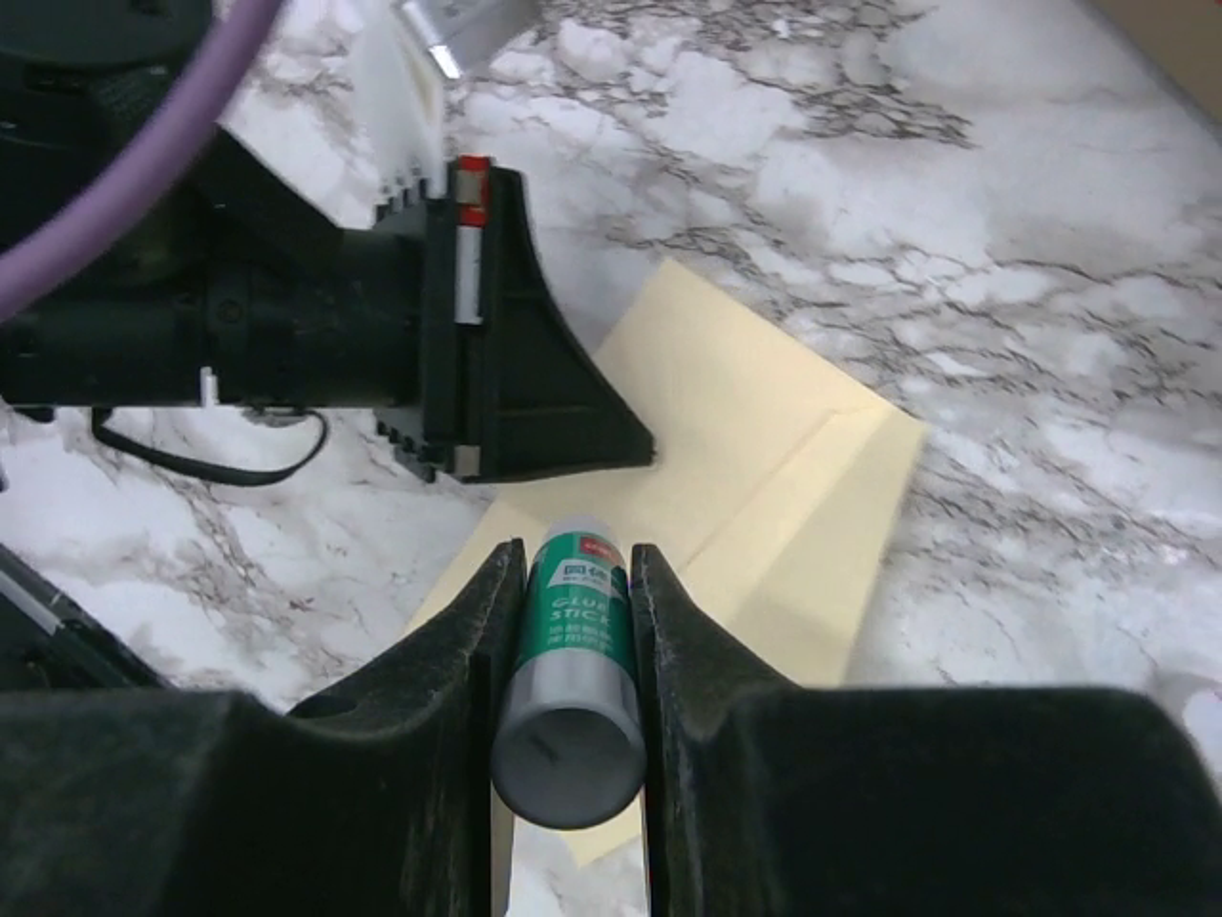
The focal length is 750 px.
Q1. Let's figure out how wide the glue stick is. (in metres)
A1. 0.018

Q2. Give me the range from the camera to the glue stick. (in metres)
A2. 0.110

